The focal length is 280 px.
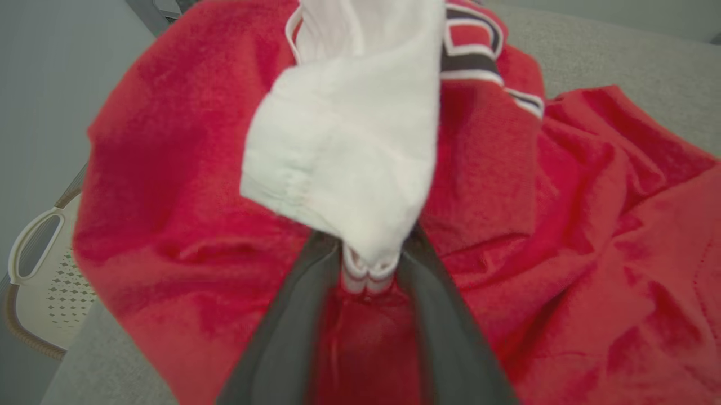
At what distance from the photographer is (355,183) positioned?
0.076 metres

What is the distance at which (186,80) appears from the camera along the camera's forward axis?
11.6 centimetres

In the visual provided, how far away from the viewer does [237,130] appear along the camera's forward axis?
0.396 ft

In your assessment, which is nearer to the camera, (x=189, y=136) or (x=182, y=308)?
(x=182, y=308)

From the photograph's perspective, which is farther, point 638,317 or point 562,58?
point 562,58

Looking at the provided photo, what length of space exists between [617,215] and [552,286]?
0.041 m

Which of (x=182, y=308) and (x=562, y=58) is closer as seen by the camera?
(x=182, y=308)

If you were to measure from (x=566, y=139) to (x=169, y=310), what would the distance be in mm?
167

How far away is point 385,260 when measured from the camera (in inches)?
3.04

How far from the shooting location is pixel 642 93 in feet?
0.473

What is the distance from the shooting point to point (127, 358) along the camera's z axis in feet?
0.384

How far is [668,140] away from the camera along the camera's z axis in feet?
0.357

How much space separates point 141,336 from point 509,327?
0.405ft

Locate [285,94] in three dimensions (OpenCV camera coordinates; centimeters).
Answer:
(-2.3, -2.9, 8.0)

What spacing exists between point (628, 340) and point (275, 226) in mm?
126

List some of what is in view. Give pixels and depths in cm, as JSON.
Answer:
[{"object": "red cloth", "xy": [563, 224], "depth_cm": 10.1}]

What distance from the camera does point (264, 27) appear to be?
13.3 cm

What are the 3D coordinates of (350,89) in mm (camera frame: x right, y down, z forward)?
(-3, -29, 78)
